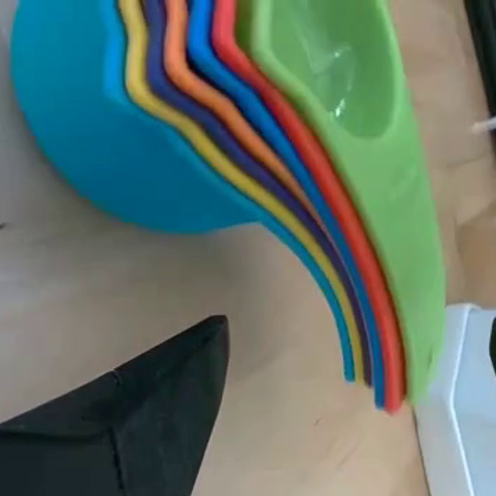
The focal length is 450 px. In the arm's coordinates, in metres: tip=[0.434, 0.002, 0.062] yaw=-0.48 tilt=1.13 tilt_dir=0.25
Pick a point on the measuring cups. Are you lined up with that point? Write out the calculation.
Measuring cups: pixel (271, 125)
Going straight down, the gripper lands at: (182, 346)
Offset right in the image: about -0.039 m (as if seen from straight overhead; perspective puts the point's pixel right of the landing spot)
Offset up in the image: about 0.035 m
Image right, in the arm's axes = (cos(yaw), sin(yaw)) = (cos(-0.48), sin(-0.48)) = (0.887, -0.462)
Image up, in the arm's axes = (-sin(yaw), cos(yaw)) = (0.462, 0.887)
Move = offset right * image right + offset up * image up = -0.039 * (0.887, -0.462) + 0.035 * (0.462, 0.887) = (-0.018, 0.049) m
Target = tip + move = (0.434, 0.002) + (-0.018, 0.049) = (0.416, 0.051) m
Distance to move = sqrt((-0.018)^2 + 0.049^2) = 0.052 m
Lined up (within 0.02 m)? 0.052 >= 0.02, so no
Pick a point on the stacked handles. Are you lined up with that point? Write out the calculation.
Stacked handles: pixel (385, 374)
Going straight down, the gripper lands at: (182, 346)
Offset right in the image: about 0.019 m
Offset up in the image: about -0.009 m
Image right, in the arm's axes = (cos(yaw), sin(yaw)) = (cos(-0.48), sin(-0.48)) = (0.887, -0.462)
Image up, in the arm's axes = (-sin(yaw), cos(yaw)) = (0.462, 0.887)
Move = offset right * image right + offset up * image up = 0.019 * (0.887, -0.462) + (-0.009) * (0.462, 0.887) = (0.013, -0.017) m
Target = tip + move = (0.434, 0.002) + (0.013, -0.017) = (0.447, -0.015) m
Distance to move = sqrt(0.013^2 + (-0.017)^2) = 0.021 m
Lined up (within 0.02 m)? 0.021 >= 0.02, so no
